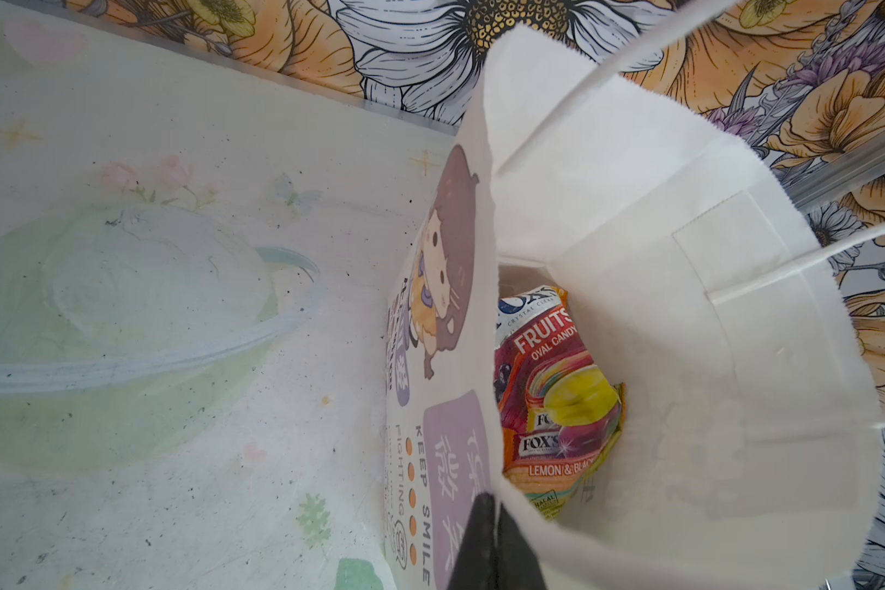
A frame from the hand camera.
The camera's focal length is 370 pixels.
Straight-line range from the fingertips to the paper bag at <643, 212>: 17.8 cm.
